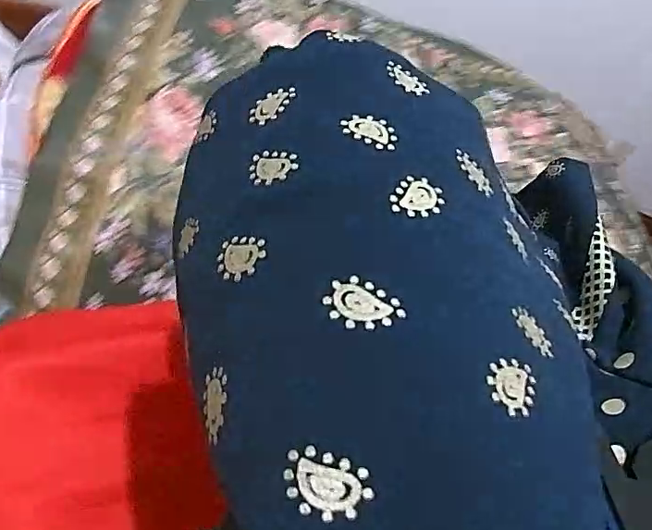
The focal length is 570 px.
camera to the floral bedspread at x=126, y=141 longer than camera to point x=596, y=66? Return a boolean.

False

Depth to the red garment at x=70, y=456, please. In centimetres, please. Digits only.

23.6

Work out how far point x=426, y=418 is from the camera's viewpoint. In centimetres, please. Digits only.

8.3

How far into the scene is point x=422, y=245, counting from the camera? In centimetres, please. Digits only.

10.6

